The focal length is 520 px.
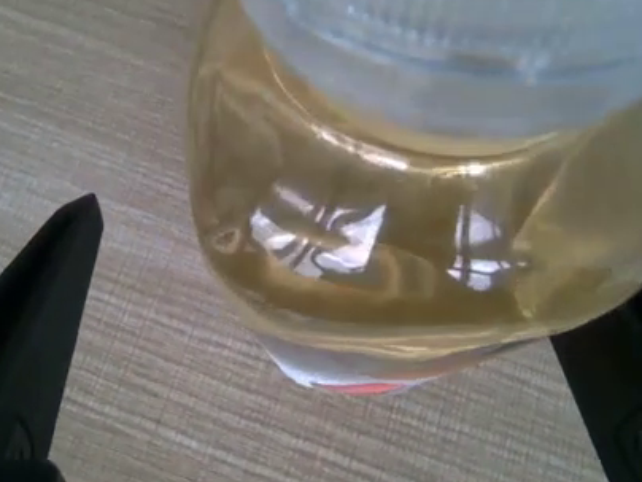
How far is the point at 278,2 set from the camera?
0.222 metres

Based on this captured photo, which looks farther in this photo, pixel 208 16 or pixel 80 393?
pixel 208 16

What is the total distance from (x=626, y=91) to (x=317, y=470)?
0.637 feet

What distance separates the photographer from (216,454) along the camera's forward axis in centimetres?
18.0

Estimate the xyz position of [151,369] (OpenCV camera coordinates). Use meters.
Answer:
(-0.062, 0.047, 0.184)

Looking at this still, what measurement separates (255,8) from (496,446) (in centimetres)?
19.7

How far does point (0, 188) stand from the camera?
0.195 m

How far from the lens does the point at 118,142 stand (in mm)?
206

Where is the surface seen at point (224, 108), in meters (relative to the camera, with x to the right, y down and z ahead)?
(-0.039, -0.052, 0.202)

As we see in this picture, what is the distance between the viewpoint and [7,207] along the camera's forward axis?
7.61 inches

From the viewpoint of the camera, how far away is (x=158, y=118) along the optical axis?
211 millimetres

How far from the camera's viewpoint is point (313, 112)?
20.0 centimetres

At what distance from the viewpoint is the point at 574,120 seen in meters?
0.216

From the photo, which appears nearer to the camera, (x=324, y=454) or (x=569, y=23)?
(x=324, y=454)

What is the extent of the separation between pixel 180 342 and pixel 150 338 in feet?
0.037

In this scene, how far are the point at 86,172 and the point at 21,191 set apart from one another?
27mm

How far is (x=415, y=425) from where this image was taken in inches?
7.54

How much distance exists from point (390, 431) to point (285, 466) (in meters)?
0.039

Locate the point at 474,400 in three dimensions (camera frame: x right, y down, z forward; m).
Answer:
(0.055, 0.058, 0.197)

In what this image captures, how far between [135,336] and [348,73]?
13.2 cm
